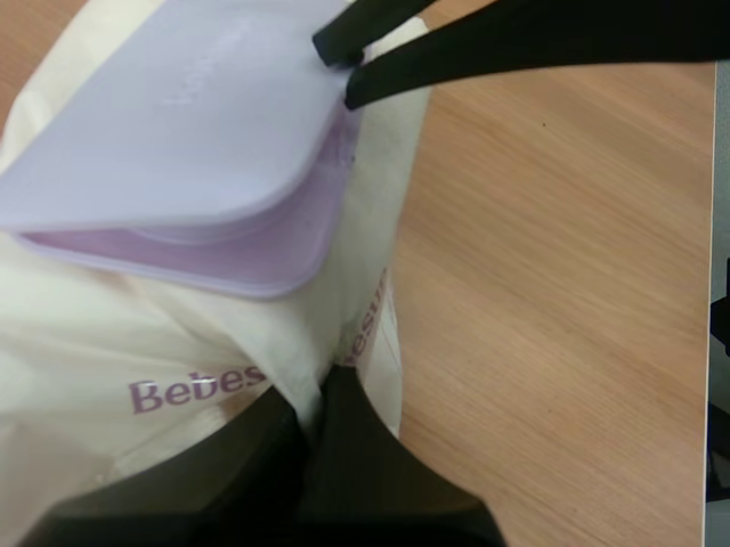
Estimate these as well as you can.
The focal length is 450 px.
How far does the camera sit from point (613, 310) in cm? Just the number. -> 22.6
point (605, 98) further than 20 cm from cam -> yes
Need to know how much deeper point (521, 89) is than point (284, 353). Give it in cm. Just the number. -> 19.7
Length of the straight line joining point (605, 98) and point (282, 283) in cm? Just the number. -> 32.5
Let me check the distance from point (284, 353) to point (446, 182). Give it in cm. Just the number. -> 16.0
